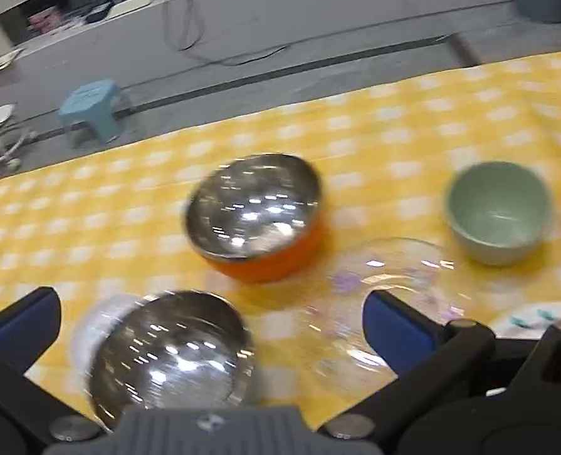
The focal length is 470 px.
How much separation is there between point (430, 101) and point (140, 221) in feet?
1.27

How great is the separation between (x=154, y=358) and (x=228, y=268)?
9.6 centimetres

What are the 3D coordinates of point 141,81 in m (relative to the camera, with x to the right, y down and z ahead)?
(-0.568, -0.601, 1.811)

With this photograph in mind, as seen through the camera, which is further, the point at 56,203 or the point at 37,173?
the point at 37,173

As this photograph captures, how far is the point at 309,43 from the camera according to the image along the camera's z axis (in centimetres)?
168.7

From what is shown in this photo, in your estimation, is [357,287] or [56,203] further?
[56,203]

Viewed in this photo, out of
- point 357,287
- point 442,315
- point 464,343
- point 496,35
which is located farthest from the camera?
point 496,35

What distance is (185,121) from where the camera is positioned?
1522mm

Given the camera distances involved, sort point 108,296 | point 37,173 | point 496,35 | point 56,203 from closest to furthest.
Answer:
point 108,296 < point 56,203 < point 37,173 < point 496,35

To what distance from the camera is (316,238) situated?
400 millimetres

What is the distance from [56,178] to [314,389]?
53.5cm

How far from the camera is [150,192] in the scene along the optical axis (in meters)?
0.58

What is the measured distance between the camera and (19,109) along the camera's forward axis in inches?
74.85

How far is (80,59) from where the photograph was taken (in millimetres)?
1735

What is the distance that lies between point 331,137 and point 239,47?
1.32m

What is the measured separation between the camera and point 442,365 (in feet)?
0.26

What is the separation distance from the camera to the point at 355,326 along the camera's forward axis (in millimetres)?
375

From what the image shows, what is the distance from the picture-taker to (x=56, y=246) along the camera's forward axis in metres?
0.55

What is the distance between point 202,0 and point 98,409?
5.299 feet

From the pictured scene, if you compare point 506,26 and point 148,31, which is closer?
point 506,26

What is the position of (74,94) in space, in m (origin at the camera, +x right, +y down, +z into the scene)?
(-0.765, -0.496, 1.590)

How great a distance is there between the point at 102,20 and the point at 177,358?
171.0 cm

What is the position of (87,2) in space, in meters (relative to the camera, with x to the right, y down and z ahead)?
(-0.846, -1.003, 1.797)
